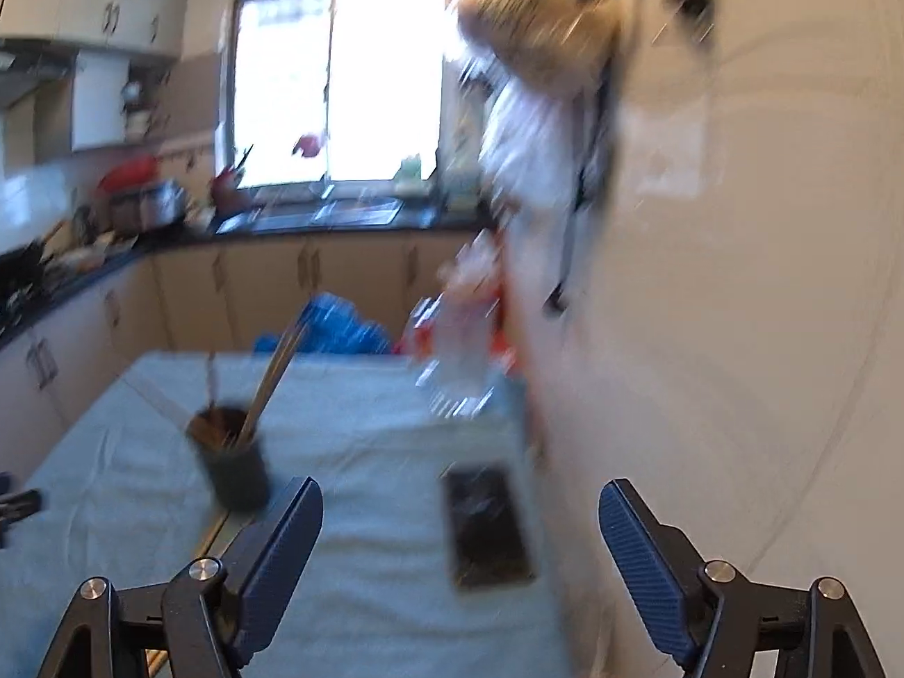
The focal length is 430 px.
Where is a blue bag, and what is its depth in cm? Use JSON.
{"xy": [340, 322], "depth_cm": 103.2}
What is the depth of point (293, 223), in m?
1.51
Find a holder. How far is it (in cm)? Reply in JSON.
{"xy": [233, 458], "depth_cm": 36.9}
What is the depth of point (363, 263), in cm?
152.6
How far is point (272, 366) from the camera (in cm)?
34.8
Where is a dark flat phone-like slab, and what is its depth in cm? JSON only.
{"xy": [487, 531], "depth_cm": 41.7}
